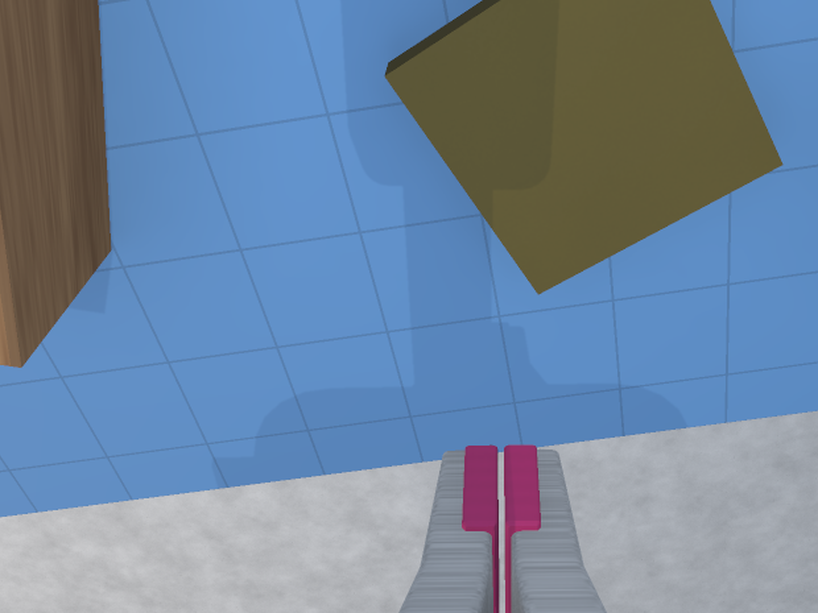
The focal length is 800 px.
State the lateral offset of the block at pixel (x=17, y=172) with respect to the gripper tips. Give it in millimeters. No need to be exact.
81 mm left.
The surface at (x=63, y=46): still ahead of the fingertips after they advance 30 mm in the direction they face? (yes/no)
Yes.
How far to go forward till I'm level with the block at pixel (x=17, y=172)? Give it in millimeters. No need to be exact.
39 mm.
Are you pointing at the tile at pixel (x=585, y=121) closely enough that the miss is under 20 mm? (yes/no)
No.
